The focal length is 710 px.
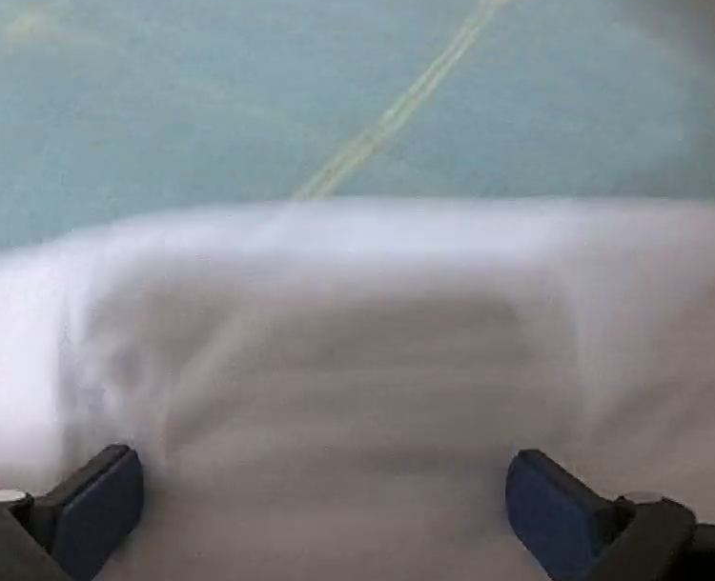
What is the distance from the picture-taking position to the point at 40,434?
150 mm

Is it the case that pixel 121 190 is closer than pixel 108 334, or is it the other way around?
pixel 108 334

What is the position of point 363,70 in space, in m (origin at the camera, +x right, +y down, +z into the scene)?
(0.003, -0.086, 0.269)

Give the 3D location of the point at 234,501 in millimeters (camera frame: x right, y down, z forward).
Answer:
(-27, 47, 150)

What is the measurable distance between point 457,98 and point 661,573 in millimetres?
212

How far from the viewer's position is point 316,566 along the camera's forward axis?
5.67 inches

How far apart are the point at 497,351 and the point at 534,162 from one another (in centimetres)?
9.1

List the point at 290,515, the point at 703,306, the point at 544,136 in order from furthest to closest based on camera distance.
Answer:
1. the point at 544,136
2. the point at 703,306
3. the point at 290,515

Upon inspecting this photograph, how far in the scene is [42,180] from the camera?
219mm

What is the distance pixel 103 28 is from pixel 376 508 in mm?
240

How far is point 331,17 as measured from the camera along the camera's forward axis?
29.4cm

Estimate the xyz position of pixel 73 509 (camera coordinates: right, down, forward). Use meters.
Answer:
(-0.046, 0.036, 0.106)

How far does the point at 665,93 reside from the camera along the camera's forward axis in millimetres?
277

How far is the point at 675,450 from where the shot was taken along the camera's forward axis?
0.16 meters

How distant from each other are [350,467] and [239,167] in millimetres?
113

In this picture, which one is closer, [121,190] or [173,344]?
[173,344]

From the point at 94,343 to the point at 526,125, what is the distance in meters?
0.17

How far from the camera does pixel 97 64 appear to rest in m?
0.27

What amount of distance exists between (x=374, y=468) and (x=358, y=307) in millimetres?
43

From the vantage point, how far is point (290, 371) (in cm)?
16.8

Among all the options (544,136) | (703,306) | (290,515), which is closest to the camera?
(290,515)

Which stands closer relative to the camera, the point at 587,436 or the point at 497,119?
the point at 587,436

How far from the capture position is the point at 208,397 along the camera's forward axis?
16.2cm
